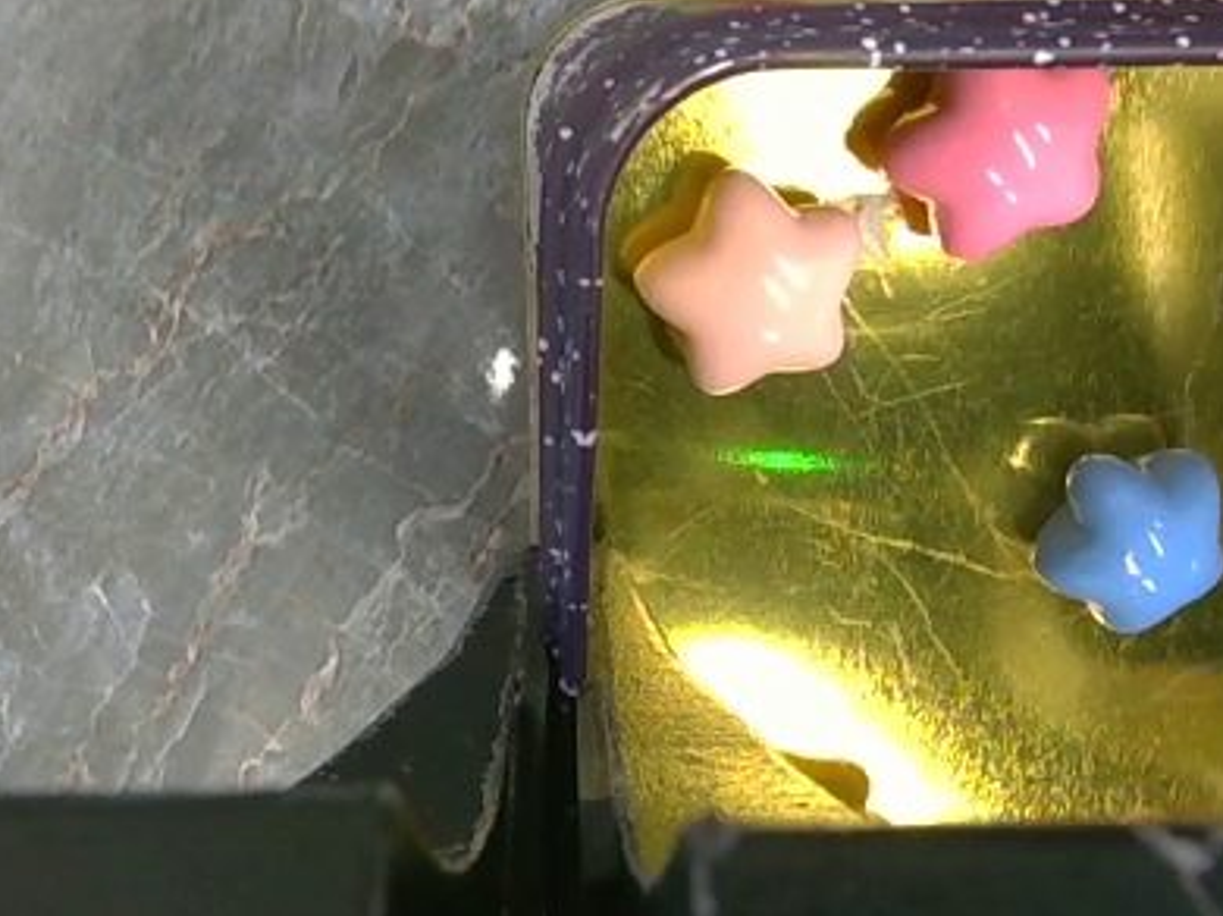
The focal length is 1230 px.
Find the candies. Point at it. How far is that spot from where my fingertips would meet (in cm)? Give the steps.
Where the fingertips would meet: at (569, 581), depth ~ 14.9 cm
Candies: at (1130, 541), depth ~ 15.4 cm
Ahead = object depth - fingertip depth = 15.4 - 14.9 = 0.5 cm
Right of the fingertips ~ 7.0 cm
Down from the fingertips ~ -0.4 cm
Distance = sqrt(ahead**2 + right**2 + down**2) = sqrt(0.5**2 + 7.0**2 + (-0.4)**2) = 7.0 cm
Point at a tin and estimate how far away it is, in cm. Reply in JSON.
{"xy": [572, 299], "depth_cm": 10.1}
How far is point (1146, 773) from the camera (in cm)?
17.8
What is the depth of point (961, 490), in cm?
16.5
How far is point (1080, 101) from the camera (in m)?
0.12
